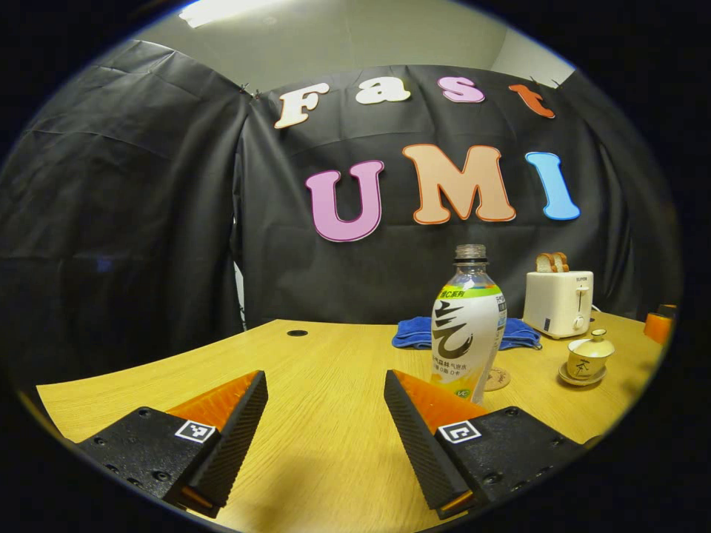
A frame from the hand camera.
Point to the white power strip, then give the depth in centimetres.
I can't answer that: there isn't a white power strip in the photo.
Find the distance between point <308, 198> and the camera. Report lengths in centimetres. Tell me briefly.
Roughly 86.4 centimeters.
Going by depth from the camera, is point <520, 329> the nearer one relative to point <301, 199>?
yep
